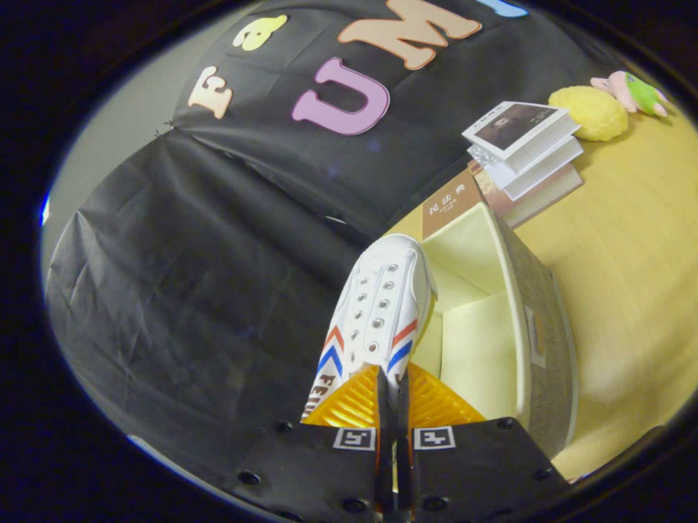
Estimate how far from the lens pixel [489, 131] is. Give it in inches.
14.3 in

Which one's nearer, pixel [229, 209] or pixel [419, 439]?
pixel [419, 439]

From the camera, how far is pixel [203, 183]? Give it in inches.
34.3 in

